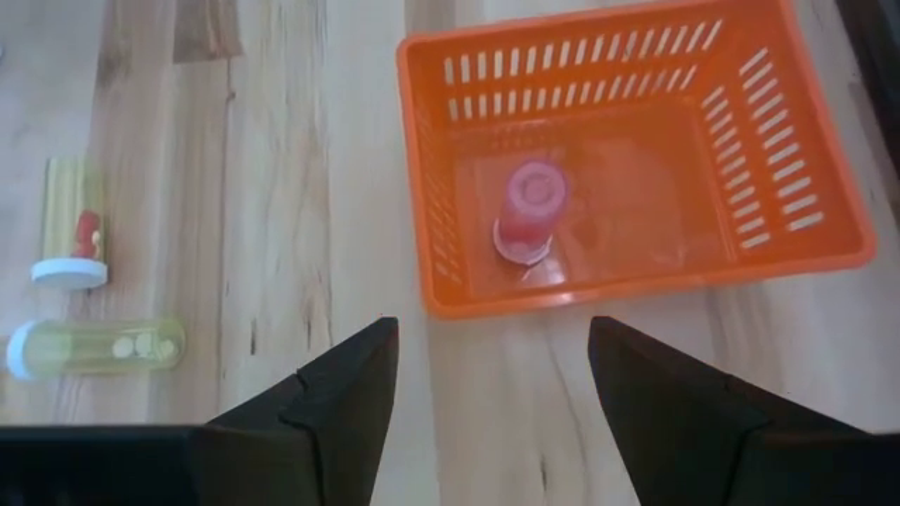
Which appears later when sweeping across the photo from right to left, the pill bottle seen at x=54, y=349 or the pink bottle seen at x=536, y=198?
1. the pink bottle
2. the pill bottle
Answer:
2. the pill bottle
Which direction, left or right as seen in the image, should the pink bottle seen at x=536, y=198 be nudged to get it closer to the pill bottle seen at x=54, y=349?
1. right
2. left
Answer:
2. left
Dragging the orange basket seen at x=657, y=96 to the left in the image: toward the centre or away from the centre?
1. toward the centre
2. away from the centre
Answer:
1. toward the centre
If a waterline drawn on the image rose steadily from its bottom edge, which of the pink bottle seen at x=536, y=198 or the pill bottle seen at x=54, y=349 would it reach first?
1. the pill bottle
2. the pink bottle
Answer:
1. the pill bottle
